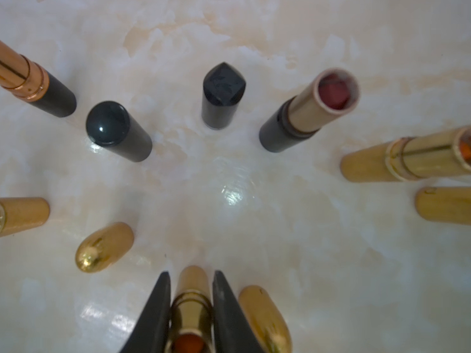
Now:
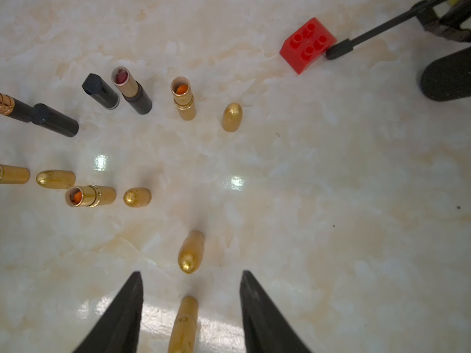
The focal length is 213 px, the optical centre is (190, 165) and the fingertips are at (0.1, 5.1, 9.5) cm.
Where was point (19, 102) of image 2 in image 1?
[56, 82]
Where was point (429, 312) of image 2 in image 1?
out of view
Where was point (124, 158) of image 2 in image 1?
[230, 224]
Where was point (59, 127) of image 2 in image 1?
[127, 151]
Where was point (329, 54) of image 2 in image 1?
out of view
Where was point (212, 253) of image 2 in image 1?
out of view
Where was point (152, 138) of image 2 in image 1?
[285, 198]
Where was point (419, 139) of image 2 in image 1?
out of view
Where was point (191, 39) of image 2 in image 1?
[372, 40]
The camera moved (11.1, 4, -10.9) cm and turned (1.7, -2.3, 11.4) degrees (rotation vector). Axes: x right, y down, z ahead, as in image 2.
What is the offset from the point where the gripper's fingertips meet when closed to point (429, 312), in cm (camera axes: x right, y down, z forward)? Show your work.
Same point in image 1: out of view, so can't triangulate
Depth by eye ~ 19.2 cm
Right of the camera ~ 21.6 cm
Down from the camera ~ 12.4 cm
Offset = (right, down, depth) - fingertips = (21.6, 12.4, 19.2) - (0.1, 5.1, 9.5) = (21.5, 7.3, 9.7) cm
Between the fingers? no
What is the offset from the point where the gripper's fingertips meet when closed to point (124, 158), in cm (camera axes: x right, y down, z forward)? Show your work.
Same point in image 1: (230, 224)
Lens distortion: small
Corrected for the turn = (230, 224) rotated by (-1.7, 2.3, -11.4) degrees = (251, 221)
Parallax in x = 251 - 124 = 127 px
Pixels from centre = 251 - 190 = 61 px
Depth = (focal length * move right - pixels from centre * move ahead) / parallax = (213 * 11.1 - 61 * (-10.9)) / 127 = (2364.3 - (-664.9)) / 127 = 3029.2 / 127 = 23.9 cm
Right of the camera = (x - centre x) * depth / focal length = (124 - 190) * 23.9 / 213 = -7.4 cm
Down from the camera = (y - centre y) * depth / focal length = (158 - 165) * 23.9 / 213 = -0.8 cm
Offset = (right, down, depth) - fingertips = (-7.4, -0.8, 23.9) - (0.1, 5.1, 9.5) = (-7.5, -5.9, 14.4) cm
Between the fingers? no
